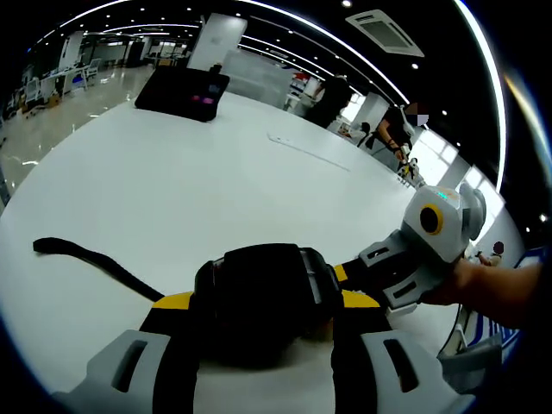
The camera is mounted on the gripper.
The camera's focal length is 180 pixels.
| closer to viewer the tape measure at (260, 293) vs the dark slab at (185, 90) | The tape measure |
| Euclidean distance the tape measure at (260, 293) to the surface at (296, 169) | 35.0 cm |
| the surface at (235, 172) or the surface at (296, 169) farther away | The surface at (296, 169) |
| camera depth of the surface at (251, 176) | 30.4 cm |
